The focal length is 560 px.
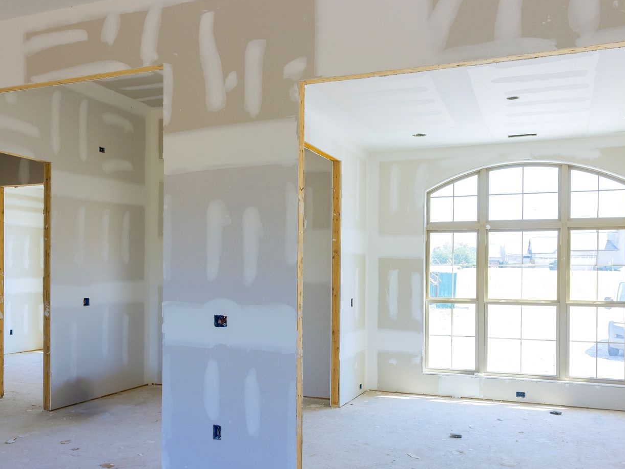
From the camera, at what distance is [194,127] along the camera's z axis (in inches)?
144

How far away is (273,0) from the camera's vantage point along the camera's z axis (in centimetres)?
346

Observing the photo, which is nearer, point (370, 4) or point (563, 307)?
point (370, 4)

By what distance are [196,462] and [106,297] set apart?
310cm

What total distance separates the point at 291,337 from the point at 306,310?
9.52ft

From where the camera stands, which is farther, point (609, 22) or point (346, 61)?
point (346, 61)

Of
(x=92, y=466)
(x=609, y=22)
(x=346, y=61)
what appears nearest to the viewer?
(x=609, y=22)

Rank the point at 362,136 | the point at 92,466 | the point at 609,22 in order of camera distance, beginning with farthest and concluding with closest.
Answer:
the point at 362,136, the point at 92,466, the point at 609,22

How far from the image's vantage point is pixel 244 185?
352 centimetres

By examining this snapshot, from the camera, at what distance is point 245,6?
3528mm

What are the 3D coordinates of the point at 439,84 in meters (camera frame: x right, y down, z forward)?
(0.95, -1.12, 4.26)

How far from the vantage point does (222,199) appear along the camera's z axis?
3.57 meters

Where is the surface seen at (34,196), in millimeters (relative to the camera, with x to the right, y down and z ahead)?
(-4758, -646, 9538)

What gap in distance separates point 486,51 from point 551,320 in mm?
4226

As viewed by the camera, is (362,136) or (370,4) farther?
(362,136)

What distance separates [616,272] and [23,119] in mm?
6264

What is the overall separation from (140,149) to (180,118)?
10.9ft

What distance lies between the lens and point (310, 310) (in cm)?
621

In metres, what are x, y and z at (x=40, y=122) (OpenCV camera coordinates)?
(-2.68, -1.10, 5.51)

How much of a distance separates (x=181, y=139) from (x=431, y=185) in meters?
3.71

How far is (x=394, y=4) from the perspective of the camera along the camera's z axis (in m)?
3.16

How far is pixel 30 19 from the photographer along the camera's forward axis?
4.08 meters

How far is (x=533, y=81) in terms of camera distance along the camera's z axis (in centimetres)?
424
